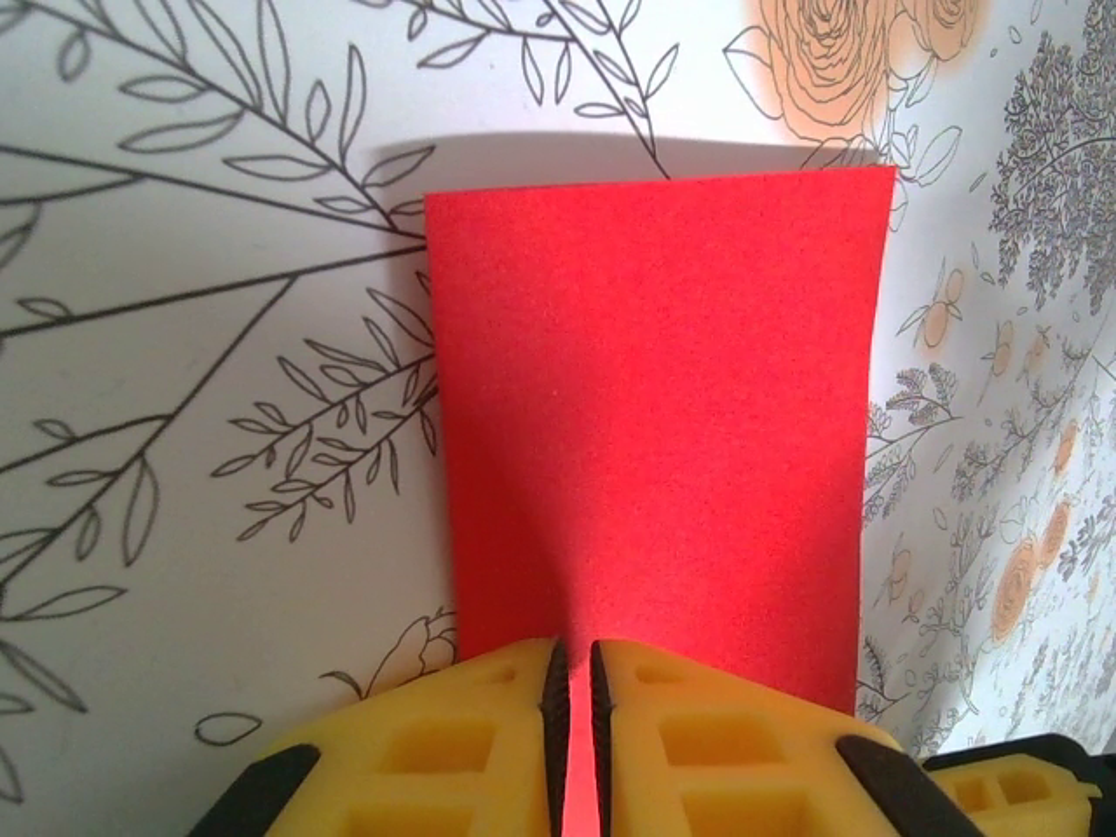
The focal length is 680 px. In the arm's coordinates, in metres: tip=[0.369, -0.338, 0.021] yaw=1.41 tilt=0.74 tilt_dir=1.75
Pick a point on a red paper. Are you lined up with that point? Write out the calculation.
Red paper: pixel (653, 344)
Going straight down, the gripper lands at: (570, 663)
Error right in the image: about 0.013 m
Error up in the image: about 0.044 m
Image right, in the arm's axes = (cos(yaw), sin(yaw)) = (cos(1.41), sin(1.41)) = (0.160, 0.987)
Image up, in the arm's axes = (-sin(yaw), cos(yaw)) = (-0.987, 0.160)
Move = error right * image right + error up * image up = 0.013 * (0.160, 0.987) + 0.044 * (-0.987, 0.160) = (-0.041, 0.020) m
New position = tip + move = (0.369, -0.338) + (-0.041, 0.020) = (0.328, -0.318) m
Length of the move = sqrt((-0.041)^2 + 0.020^2) = 0.046 m
Lined up (within 0.02 m)? 0.046 >= 0.02, so no
